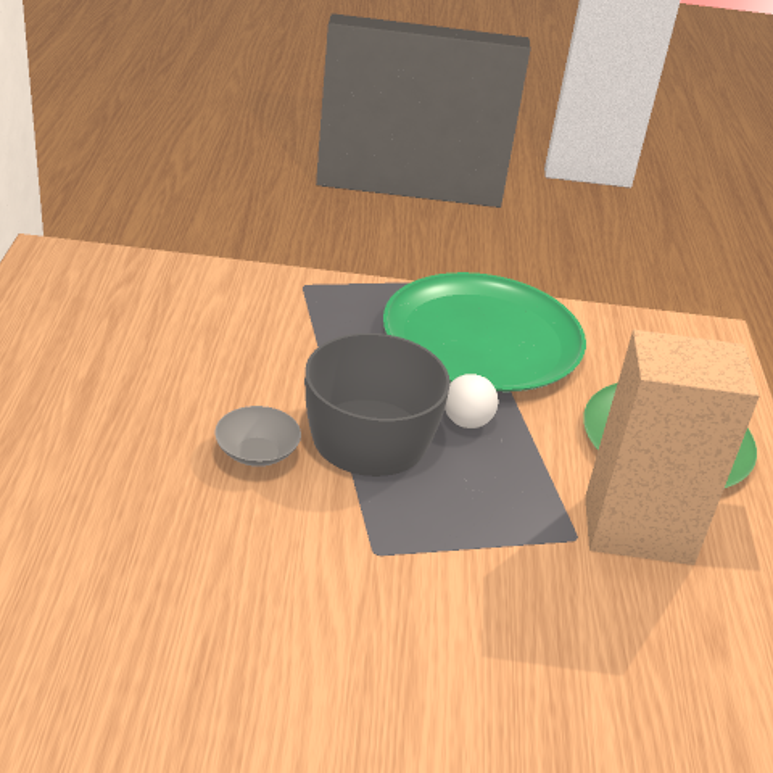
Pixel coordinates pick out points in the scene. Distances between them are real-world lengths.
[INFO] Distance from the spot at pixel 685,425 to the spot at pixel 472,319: 43cm
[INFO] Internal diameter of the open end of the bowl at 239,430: 8cm
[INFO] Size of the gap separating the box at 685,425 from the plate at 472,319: 15cm
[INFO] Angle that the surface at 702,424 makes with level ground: 90 degrees
